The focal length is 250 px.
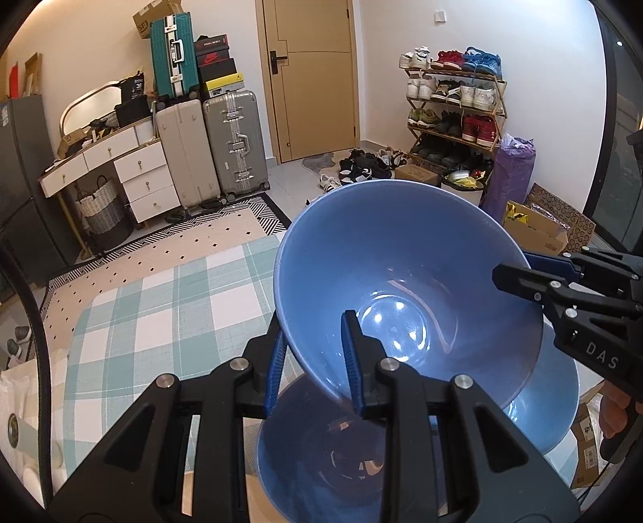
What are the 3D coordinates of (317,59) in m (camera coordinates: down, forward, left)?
(-2.221, 2.229, -0.048)

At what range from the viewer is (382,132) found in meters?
2.64

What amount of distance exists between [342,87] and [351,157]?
1.00 m

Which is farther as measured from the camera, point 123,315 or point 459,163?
point 459,163

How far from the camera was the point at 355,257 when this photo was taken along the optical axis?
8.31 inches

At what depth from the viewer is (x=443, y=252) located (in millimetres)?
215

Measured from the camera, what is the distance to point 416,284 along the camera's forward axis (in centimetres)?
22.6

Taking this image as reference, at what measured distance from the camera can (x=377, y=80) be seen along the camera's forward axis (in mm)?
2274

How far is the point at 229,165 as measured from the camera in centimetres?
197.7

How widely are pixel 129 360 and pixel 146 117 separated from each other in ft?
6.56

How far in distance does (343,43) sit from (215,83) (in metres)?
1.71

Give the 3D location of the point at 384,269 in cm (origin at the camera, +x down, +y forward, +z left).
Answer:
(2.0, 22.5, -6.8)

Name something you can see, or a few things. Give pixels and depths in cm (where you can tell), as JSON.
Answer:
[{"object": "door", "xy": [314, 75], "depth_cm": 234.4}, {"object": "desk", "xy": [168, 305], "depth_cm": 48.5}, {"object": "green-and-white checked cloth", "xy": [121, 322], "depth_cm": 43.7}, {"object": "shoe rack", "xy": [453, 107]}]

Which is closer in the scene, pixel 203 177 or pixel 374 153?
pixel 203 177

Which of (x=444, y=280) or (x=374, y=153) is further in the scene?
(x=374, y=153)

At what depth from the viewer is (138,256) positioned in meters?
1.67

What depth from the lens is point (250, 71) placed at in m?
2.06

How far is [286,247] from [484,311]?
189mm
